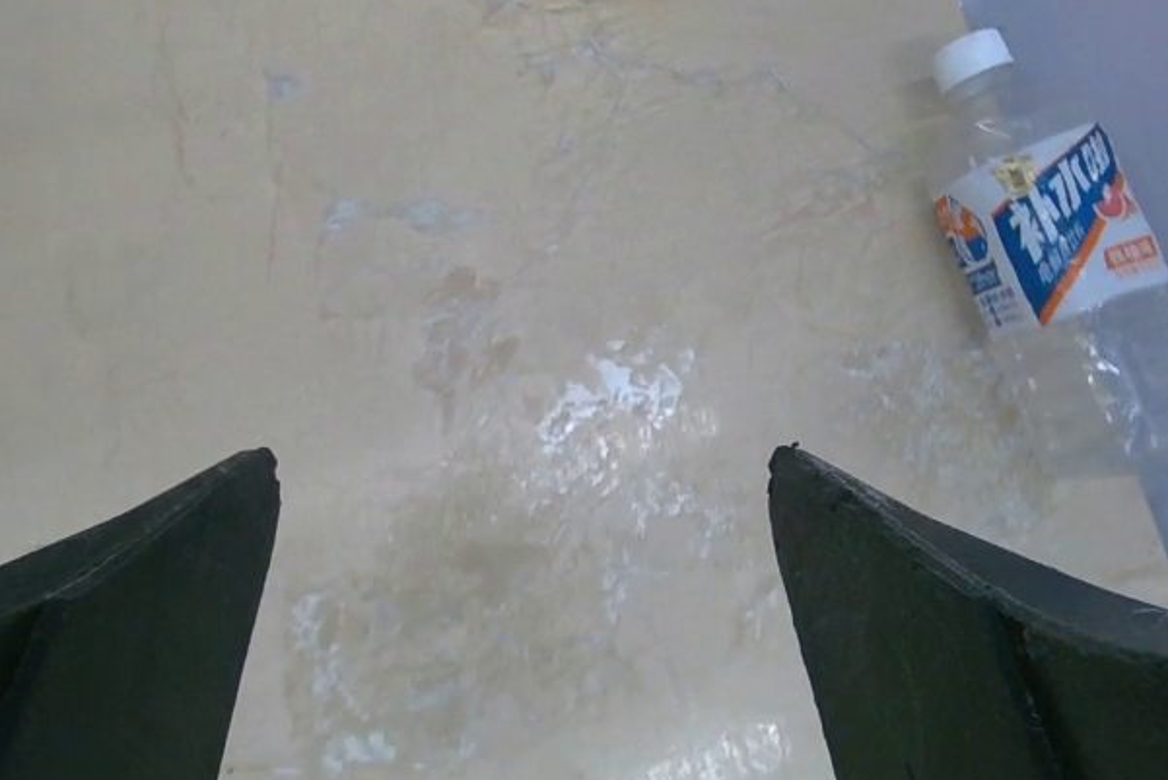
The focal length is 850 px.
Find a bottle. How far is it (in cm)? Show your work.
Location: (1093, 335)
Edges: (962, 39), (1148, 463)
Span in the image = √((1148 - 962)² + (463 - 39)²) = 463 px
Actual span ≈ 19.3 cm
Depth = focal length · actual span / span in the image = 850 · 19.3 / 463 = 35.4 cm
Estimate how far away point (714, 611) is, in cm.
36.5
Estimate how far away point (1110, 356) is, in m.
0.332
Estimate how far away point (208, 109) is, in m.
0.388
